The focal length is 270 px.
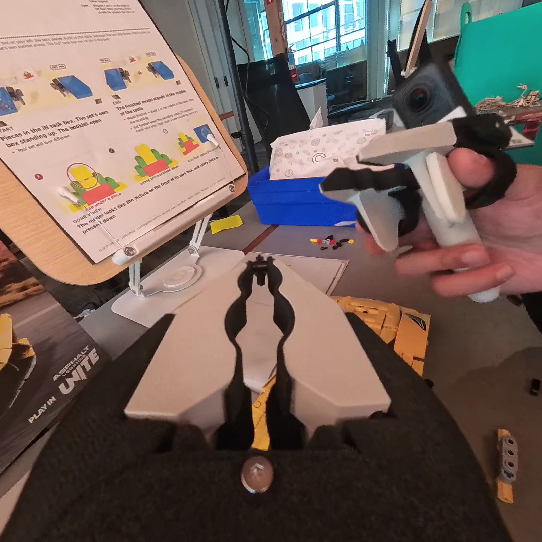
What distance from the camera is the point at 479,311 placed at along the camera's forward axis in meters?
0.305

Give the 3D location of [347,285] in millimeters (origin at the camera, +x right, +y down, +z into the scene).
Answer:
(110, 22, 390)

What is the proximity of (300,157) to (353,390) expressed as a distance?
0.605 m

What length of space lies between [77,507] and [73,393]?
36.0cm

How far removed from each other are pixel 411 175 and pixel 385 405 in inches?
7.73

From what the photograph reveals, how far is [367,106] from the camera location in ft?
14.645

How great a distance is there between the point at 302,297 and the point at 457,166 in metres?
0.136

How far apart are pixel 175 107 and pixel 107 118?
105 millimetres

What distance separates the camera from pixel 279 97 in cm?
142.4

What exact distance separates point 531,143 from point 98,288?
2.196 meters

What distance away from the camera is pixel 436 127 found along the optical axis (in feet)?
0.525

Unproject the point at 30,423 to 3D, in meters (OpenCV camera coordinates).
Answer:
(-0.262, 0.166, 0.275)

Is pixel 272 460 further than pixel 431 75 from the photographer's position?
No

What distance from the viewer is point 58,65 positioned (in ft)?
1.038

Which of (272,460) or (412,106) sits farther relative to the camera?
(412,106)

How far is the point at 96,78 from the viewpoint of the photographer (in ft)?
1.119

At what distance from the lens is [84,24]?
1.138 feet

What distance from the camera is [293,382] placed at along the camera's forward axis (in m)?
0.070

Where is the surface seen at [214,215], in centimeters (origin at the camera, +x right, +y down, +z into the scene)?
(-52.6, -50.5, 251.6)

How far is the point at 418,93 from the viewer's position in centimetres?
24.3
